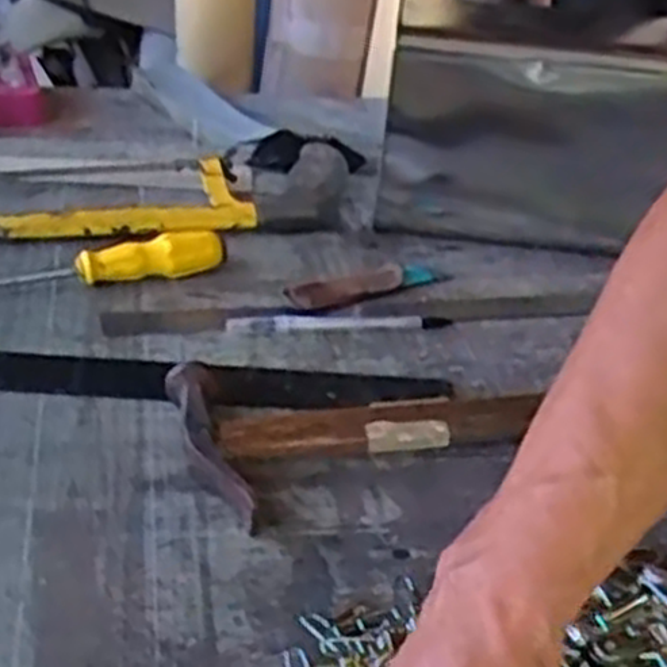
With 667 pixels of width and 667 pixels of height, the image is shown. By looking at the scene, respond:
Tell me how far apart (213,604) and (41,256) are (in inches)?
14.25

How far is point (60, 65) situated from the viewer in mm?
1775

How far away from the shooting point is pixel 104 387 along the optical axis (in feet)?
2.06

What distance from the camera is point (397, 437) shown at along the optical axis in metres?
0.59

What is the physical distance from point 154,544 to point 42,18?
1388 mm

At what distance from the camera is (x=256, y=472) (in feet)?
1.87

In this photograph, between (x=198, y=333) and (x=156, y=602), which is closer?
(x=156, y=602)

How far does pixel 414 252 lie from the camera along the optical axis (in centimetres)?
81.2

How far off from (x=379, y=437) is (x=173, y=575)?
14.8 centimetres

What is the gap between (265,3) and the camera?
168.5cm

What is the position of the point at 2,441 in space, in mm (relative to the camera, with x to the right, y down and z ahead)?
(-184, 60, 564)

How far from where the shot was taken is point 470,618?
0.33 metres

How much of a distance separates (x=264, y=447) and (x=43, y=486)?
0.396 ft

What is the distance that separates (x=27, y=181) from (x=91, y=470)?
36.1cm

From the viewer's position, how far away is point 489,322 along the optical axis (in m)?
0.73

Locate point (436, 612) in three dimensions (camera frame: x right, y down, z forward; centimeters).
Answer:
(3.5, 9.4, 34.3)

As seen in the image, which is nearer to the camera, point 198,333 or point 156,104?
point 198,333

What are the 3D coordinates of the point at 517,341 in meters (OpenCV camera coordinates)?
(0.124, 0.007, 0.712)

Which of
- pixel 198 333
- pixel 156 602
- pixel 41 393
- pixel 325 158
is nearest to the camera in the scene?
pixel 156 602

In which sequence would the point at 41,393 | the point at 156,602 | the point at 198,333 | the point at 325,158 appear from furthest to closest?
the point at 325,158
the point at 198,333
the point at 41,393
the point at 156,602

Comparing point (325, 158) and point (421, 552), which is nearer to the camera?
point (421, 552)

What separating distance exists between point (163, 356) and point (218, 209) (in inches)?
7.12

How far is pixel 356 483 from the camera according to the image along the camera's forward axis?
567mm
